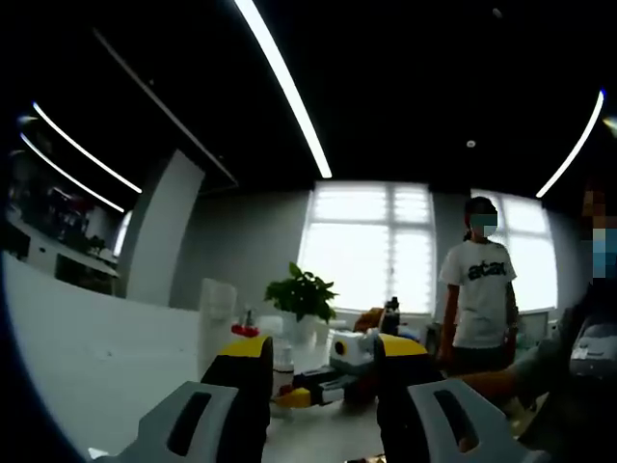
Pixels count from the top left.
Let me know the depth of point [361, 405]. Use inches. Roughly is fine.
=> about 11 inches
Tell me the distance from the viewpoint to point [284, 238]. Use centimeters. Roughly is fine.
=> about 277 centimeters
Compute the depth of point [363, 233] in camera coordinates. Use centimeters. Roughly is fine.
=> about 257 centimeters
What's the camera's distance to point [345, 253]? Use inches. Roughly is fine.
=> about 100 inches
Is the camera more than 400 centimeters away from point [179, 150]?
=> no
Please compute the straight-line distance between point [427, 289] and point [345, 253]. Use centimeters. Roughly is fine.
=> about 112 centimeters
